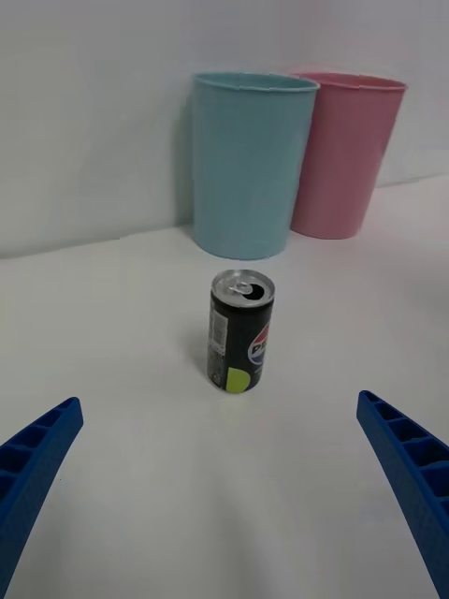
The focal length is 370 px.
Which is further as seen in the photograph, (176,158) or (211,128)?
(176,158)

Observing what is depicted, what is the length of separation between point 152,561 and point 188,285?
31.5cm

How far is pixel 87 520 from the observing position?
245 millimetres

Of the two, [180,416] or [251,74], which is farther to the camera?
[251,74]

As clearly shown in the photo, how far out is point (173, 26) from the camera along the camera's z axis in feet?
1.514

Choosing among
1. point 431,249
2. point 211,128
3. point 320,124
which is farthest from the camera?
point 431,249

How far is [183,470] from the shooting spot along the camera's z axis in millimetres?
276

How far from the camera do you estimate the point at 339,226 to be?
0.597m

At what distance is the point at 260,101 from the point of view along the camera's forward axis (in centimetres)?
41.1

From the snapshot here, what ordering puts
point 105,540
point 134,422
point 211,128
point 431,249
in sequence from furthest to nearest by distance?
point 431,249, point 211,128, point 134,422, point 105,540

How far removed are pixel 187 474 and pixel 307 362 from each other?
16.7 centimetres

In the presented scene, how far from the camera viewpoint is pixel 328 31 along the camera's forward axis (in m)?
0.559

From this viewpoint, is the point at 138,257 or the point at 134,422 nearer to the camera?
the point at 134,422

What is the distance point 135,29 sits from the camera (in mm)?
445

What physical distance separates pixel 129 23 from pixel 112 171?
178 mm

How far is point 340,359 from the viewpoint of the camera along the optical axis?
0.381 metres

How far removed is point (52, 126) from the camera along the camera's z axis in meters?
0.460

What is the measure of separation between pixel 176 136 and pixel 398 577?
547mm

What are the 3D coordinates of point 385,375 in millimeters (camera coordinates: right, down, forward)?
(161, 74, 363)

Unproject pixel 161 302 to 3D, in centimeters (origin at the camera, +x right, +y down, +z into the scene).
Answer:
(-7.6, 0.2, 45.1)

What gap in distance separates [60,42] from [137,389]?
1.324 ft

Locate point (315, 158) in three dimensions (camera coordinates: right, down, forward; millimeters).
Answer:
(136, -210, 538)
